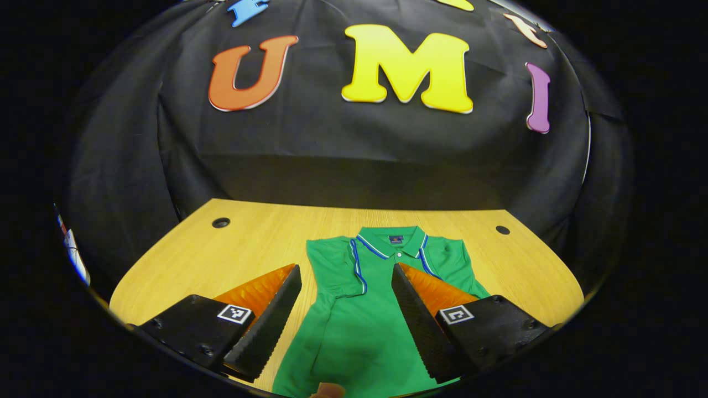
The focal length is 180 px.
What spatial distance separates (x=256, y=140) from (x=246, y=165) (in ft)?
0.32

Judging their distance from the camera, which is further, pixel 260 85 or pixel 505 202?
pixel 505 202

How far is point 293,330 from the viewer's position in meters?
0.20

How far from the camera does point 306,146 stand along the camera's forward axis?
0.44 m

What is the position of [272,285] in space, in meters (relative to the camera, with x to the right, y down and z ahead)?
(-0.057, 0.068, 0.104)

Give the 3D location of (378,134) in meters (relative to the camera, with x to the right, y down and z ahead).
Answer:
(0.067, -0.197, 0.423)

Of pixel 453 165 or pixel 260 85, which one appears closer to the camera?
pixel 260 85

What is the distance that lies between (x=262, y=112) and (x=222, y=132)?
160mm

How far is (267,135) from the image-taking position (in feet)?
1.35

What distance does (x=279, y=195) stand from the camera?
0.53 metres

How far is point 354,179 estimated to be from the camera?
50.2cm

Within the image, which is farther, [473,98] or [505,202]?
[505,202]

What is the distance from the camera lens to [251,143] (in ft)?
1.38

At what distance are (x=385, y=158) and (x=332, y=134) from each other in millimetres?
158

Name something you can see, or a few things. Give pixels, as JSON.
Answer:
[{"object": "wooden table", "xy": [232, 260]}, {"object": "green polo shirt", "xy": [365, 325]}]

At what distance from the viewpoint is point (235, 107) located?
355mm

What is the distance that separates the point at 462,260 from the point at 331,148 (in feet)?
1.55

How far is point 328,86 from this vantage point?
350 mm
